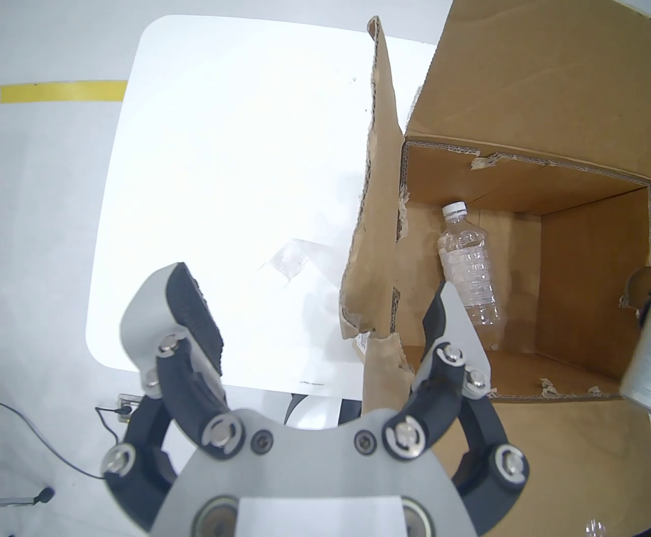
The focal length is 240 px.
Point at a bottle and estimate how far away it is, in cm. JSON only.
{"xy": [462, 243], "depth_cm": 33.3}
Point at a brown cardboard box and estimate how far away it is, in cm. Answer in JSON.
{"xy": [530, 123], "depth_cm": 18.0}
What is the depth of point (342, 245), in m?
0.37
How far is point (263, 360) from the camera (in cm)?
36.7
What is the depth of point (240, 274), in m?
0.37
